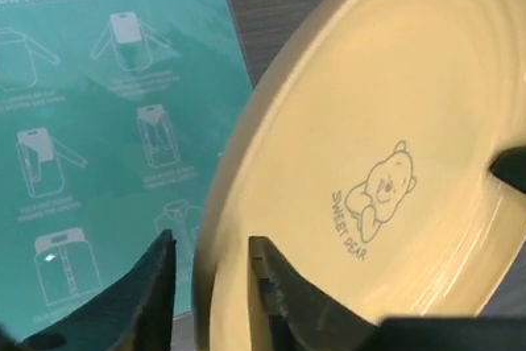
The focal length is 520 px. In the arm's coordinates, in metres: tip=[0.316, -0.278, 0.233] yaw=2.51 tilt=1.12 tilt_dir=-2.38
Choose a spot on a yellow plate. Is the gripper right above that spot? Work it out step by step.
Yellow plate: at (440, 60)
Going straight down, the gripper lands at: (215, 244)
Gap right in the picture ≈ 0.088 m
Gap up in the picture ≈ 0.072 m
Picture right, in the arm's axes = (cos(yaw), sin(yaw)) = (cos(2.51), sin(2.51)) = (-0.807, 0.590)
Picture up, in the arm's axes = (-sin(yaw), cos(yaw)) = (-0.590, -0.807)
Move = gap right × picture right + gap up × picture up = 0.088 × (-0.807, 0.590) + 0.072 × (-0.590, -0.807) = (-0.113, -0.006) m
Target = tip + move = (0.316, -0.278) + (-0.113, -0.006) = (0.203, -0.284) m
Length of the move = √((-0.113)² + (-0.006)²) = 0.113 m
Lined up (within 0.02 m)? 0.113 ≥ 0.02, so no
